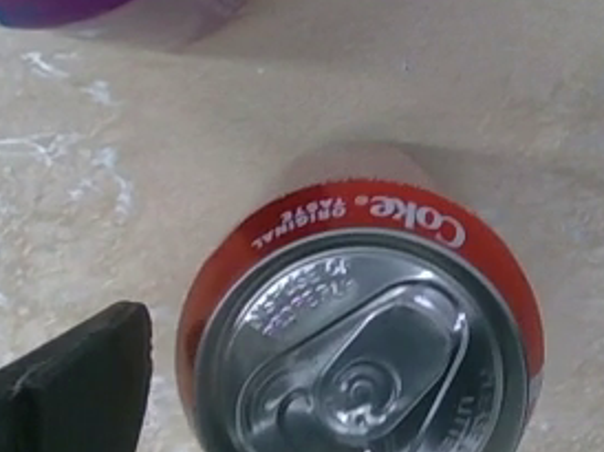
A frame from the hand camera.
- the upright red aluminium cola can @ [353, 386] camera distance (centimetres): 14
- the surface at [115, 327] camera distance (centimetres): 13
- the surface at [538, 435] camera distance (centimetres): 26
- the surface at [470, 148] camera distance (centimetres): 25
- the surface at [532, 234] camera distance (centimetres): 25
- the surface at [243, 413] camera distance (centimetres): 14
